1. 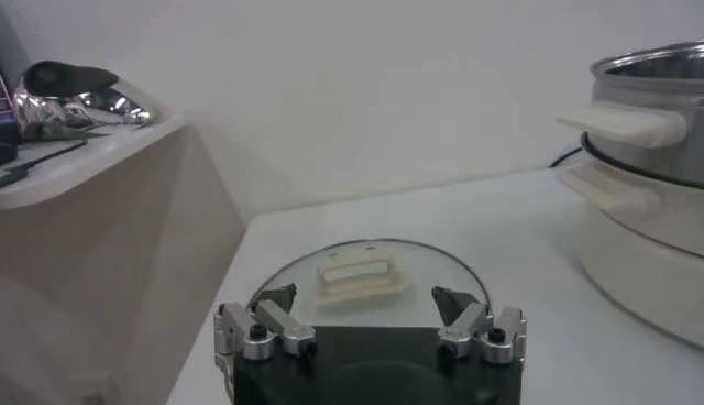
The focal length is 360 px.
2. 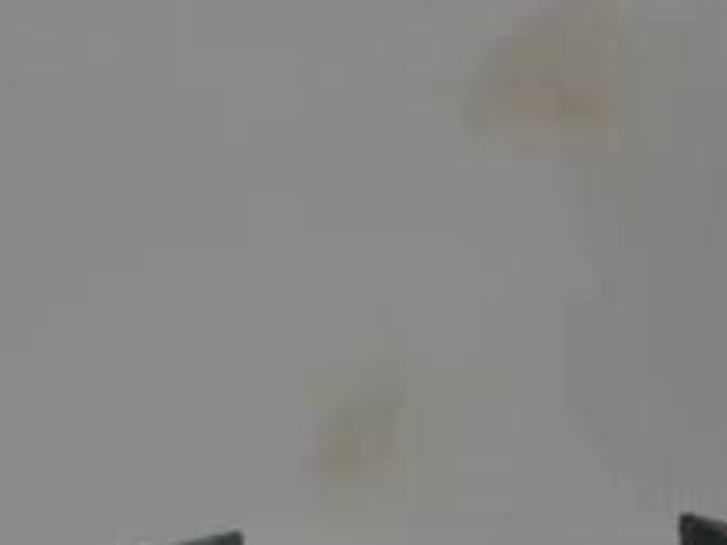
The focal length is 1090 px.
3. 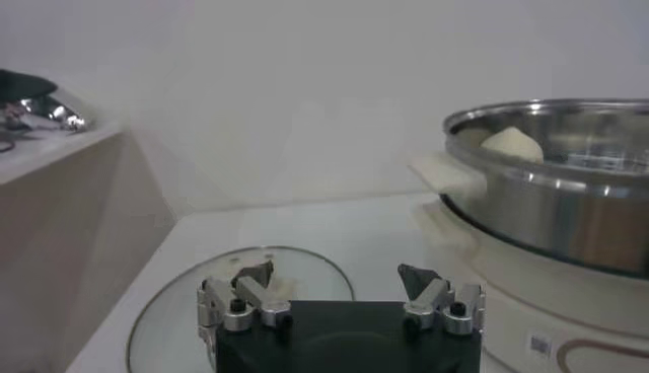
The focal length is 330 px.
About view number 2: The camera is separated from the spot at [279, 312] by 640 millimeters.
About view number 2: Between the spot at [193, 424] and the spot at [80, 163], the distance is 164 millimeters.
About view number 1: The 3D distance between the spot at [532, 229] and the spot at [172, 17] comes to 638 millimeters.
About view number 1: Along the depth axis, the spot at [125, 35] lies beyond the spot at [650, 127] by 323 millimeters.
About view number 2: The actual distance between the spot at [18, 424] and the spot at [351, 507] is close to 202 millimeters.
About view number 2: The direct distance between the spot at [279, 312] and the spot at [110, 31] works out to 185 millimeters.
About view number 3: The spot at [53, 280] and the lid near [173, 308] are 563 millimeters apart.
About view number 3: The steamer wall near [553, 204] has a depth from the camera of 241 millimeters.
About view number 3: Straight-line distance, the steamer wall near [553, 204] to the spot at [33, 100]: 749 millimeters.
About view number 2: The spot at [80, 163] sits 632 millimeters from the camera.
